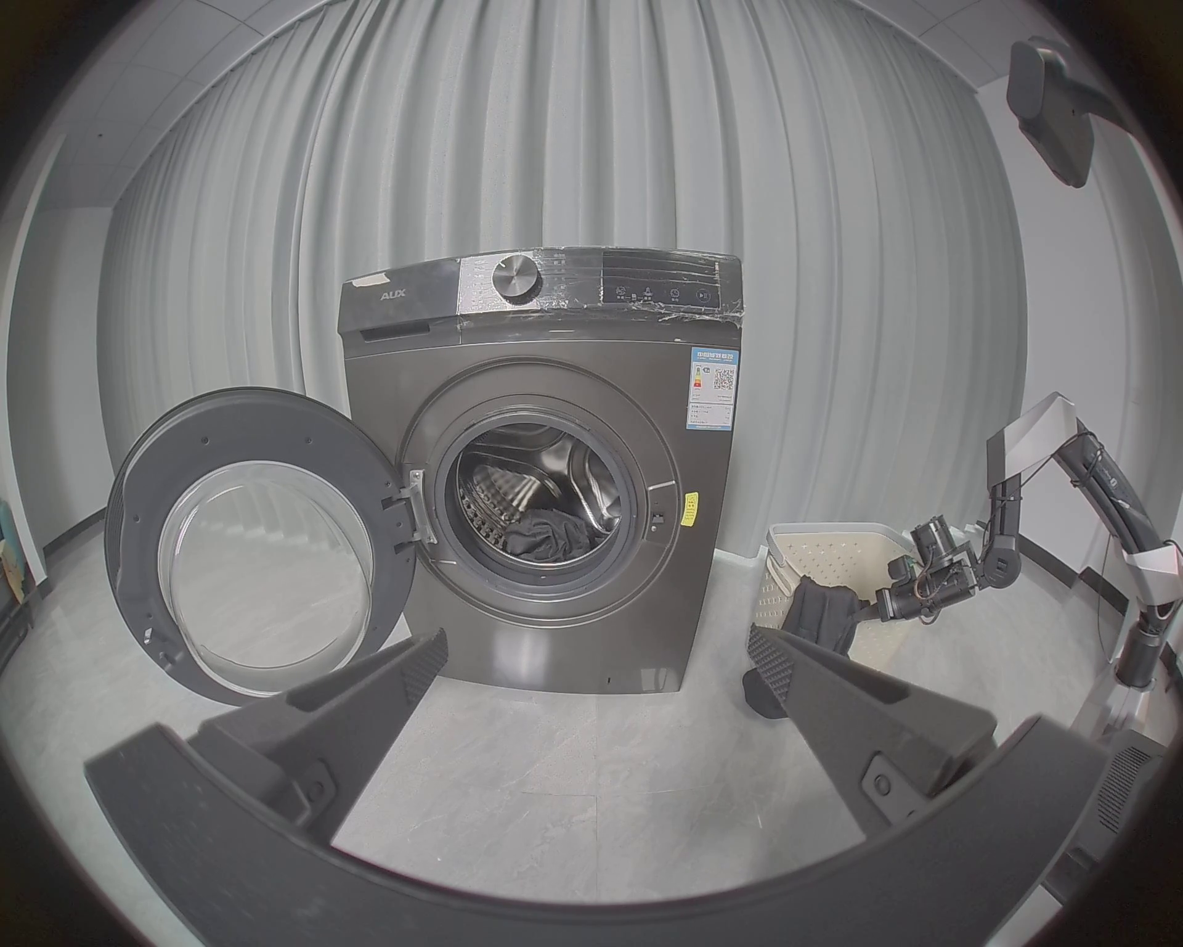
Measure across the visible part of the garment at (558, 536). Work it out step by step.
True span ≈ 17.4 cm
Edges: (504, 536), (588, 536)
Apparent span = 588 − 504 = 84 px
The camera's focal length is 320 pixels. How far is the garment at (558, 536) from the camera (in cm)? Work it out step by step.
Distance from the camera = focal length × true span ÷ apparent span = 320 × 17.4 ÷ 84 = 66.3 cm
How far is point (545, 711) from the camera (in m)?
0.597
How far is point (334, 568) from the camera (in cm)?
36.7
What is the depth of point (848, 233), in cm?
71.4
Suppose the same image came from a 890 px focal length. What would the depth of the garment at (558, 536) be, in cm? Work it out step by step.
Distance from the camera = focal length × true span ÷ apparent span = 890 × 17.4 ÷ 84 = 184.4 cm
